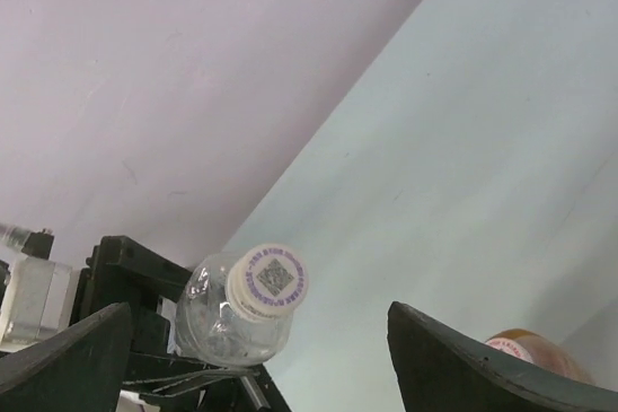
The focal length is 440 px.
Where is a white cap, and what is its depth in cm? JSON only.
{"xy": [268, 280], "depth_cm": 17.4}
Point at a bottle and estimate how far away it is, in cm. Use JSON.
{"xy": [238, 303], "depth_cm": 17.9}
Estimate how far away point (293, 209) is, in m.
0.76
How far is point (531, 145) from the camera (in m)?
0.51
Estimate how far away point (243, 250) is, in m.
0.81
